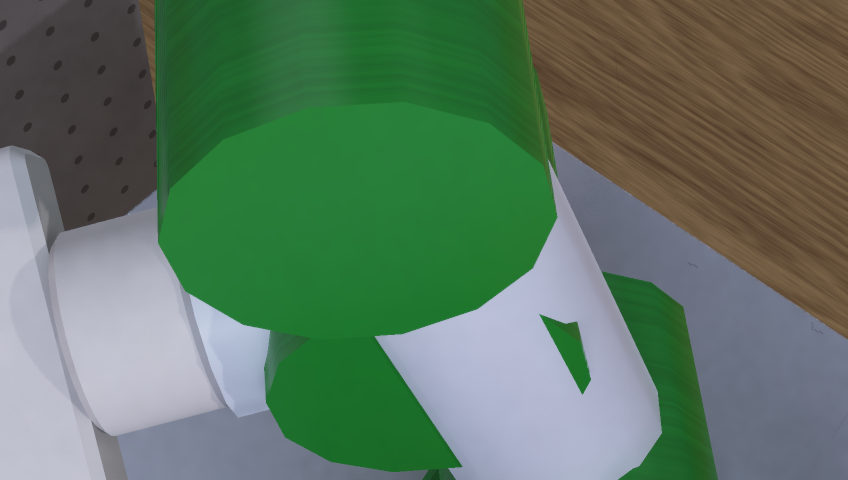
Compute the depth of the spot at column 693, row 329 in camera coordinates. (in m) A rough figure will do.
0.90m
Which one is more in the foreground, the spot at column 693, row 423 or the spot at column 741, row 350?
the spot at column 693, row 423
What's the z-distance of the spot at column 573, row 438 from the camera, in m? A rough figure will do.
0.65m
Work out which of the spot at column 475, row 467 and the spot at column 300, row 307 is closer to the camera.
the spot at column 300, row 307
